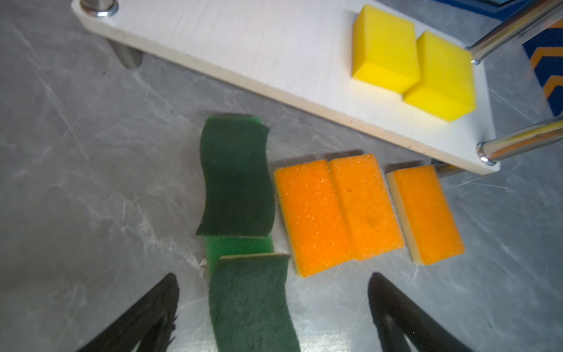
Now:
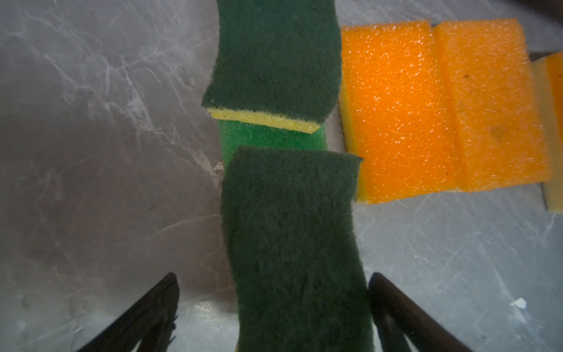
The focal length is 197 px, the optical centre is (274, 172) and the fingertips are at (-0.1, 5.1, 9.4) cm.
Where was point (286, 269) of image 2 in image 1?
[249, 334]
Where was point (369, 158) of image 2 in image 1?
[299, 248]
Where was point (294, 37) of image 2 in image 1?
[247, 193]
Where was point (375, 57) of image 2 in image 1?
[297, 184]
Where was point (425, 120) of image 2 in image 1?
[330, 219]
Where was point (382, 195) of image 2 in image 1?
[308, 271]
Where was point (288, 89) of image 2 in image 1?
[245, 222]
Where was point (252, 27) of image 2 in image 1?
[224, 189]
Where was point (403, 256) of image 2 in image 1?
[330, 308]
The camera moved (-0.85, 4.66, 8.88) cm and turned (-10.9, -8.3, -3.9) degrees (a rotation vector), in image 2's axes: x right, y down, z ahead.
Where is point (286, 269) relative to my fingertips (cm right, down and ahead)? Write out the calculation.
Match in image 1: (249, 334)
Lens distortion: small
Corrected for the turn = (249, 334) rotated by (10.9, 8.3, 3.9) degrees = (271, 277)
Parallax in x = 271 - 286 = -15 px
Pixels from centre = 271 - 274 = -3 px
Depth = (focal length * move right - pixels from centre * move ahead) / parallax = (197 * (-0.85) - (-3) * 8.88) / (-15) = (-167.45 - (-26.64)) / (-15) = -140.81 / (-15) = 9.4 cm
Right of the camera: about 0.6 cm
Down from the camera: about 4.3 cm
Offset = (right, down, depth) - fingertips = (0.6, 4.3, 9.4) - (-0.1, 5.1, 9.4) = (0.7, -0.8, 0.0) cm
Would the fingertips close on that exact spot? yes
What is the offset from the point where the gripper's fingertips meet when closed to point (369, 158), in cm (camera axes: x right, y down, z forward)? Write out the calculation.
Match in image 1: (299, 248)
Lens distortion: small, but non-square pixels can throw off triangulation
Depth: about 12.9 cm
Right of the camera = (x - centre x) * depth / focal length = (369 - 274) * 12.9 / 197 = 6.2 cm
Down from the camera = (y - centre y) * depth / focal length = (158 - 172) * 12.9 / 197 = -0.9 cm
Offset = (right, down, depth) - fingertips = (6.2, -0.9, 12.9) - (-0.1, 5.1, 9.4) = (6.3, -6.0, 3.5) cm
Would the fingertips close on that exact spot? no
